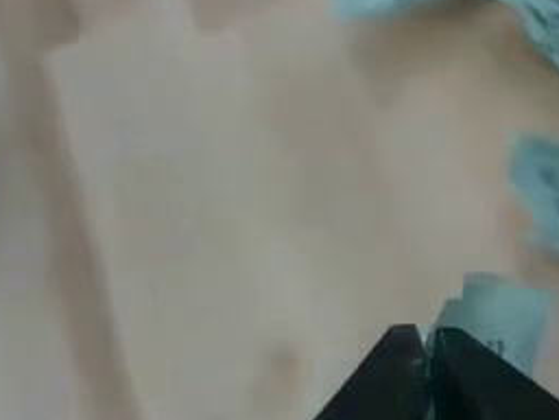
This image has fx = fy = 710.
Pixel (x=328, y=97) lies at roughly 0.170m from the camera.
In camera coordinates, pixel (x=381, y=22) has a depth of 0.174m.
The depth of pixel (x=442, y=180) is 0.153m.
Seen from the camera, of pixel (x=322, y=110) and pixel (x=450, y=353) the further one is pixel (x=322, y=110).
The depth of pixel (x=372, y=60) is 0.170m.
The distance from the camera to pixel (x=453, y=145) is 0.155m.
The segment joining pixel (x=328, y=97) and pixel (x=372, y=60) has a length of 0.014m.
